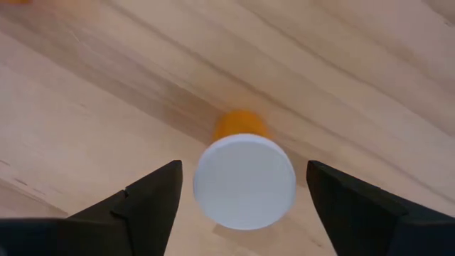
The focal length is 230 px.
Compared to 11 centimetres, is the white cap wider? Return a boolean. False
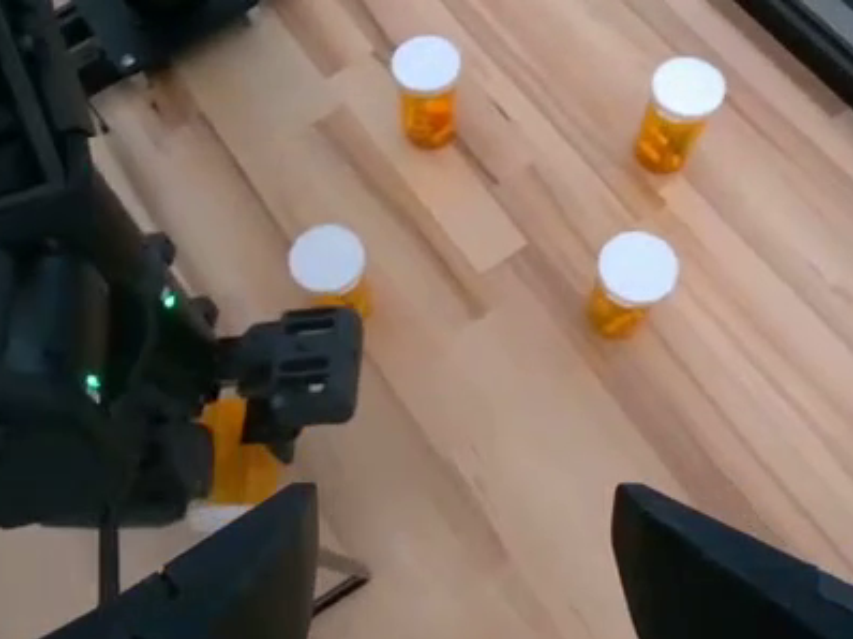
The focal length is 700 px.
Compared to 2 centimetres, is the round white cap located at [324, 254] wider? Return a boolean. True
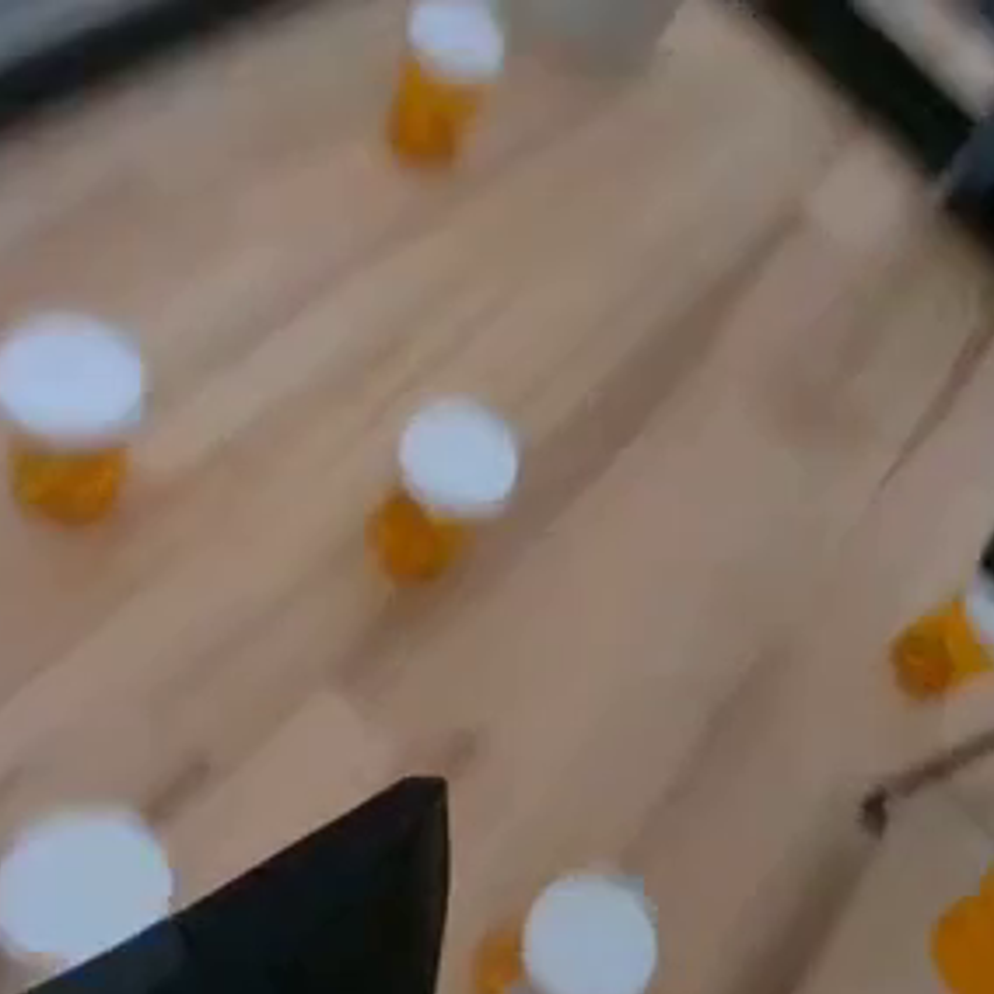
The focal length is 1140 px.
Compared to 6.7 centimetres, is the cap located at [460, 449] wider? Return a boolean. False
